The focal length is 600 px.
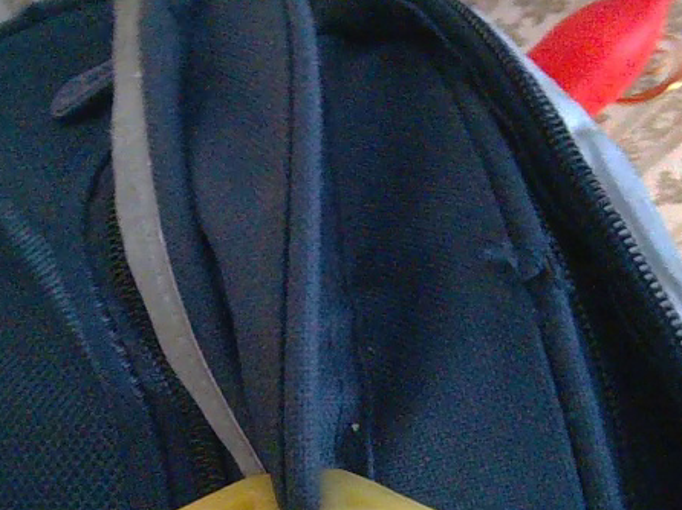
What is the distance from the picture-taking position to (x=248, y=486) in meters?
0.082

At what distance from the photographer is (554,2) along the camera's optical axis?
0.757 metres

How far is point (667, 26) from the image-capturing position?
70.0cm

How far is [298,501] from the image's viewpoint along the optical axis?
0.248ft

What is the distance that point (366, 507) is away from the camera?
76mm

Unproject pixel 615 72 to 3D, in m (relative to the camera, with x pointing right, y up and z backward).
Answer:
(0.216, 0.144, -0.495)

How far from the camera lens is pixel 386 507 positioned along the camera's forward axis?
0.250ft

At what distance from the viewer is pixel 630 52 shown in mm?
488

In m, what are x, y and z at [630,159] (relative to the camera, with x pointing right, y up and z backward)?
(0.356, 0.117, -0.768)

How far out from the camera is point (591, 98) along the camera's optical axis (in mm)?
509

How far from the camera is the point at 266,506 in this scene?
7.7 cm

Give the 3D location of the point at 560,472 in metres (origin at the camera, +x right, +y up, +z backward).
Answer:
(0.040, -0.040, -0.109)
